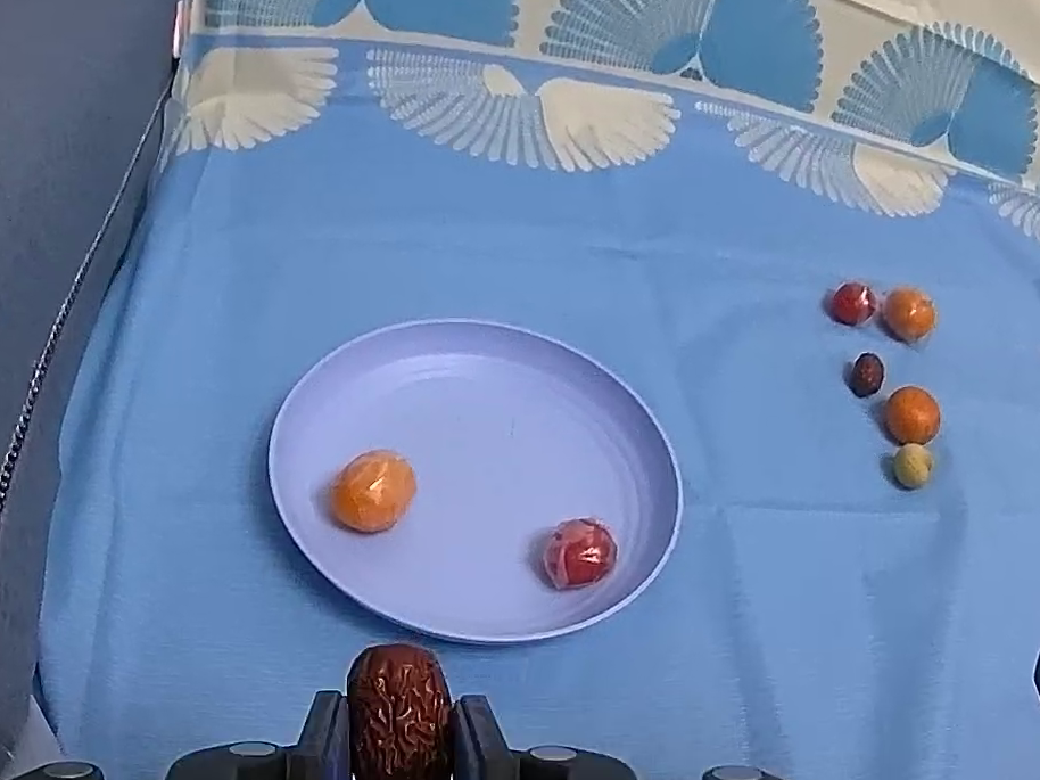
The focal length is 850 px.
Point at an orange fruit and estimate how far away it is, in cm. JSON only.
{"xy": [374, 489], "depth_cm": 37.6}
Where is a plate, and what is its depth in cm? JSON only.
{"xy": [630, 420], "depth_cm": 42.8}
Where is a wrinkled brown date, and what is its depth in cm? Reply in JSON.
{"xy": [397, 745], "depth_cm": 13.0}
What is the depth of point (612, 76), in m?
0.672
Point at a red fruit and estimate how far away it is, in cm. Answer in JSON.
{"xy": [579, 555], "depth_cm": 36.8}
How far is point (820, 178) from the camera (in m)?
0.641
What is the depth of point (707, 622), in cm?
37.6
